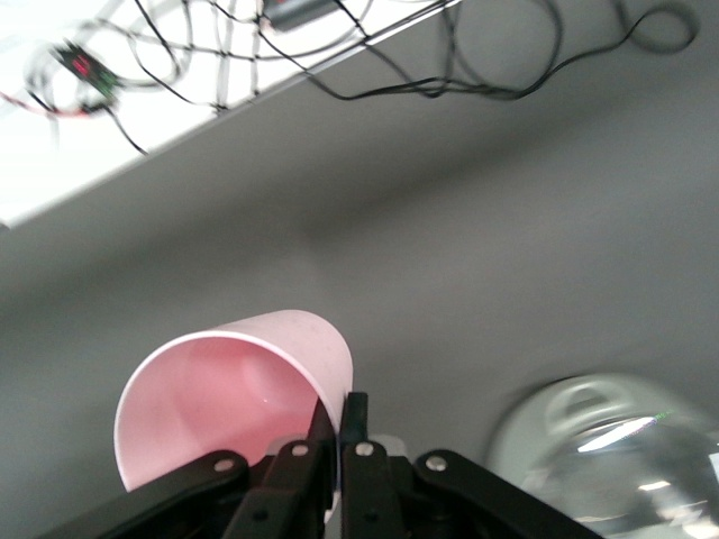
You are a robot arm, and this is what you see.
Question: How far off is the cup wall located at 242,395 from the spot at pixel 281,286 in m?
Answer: 0.36 m

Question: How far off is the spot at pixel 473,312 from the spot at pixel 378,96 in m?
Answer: 0.29 m

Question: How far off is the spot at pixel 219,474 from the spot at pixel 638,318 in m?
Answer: 0.55 m

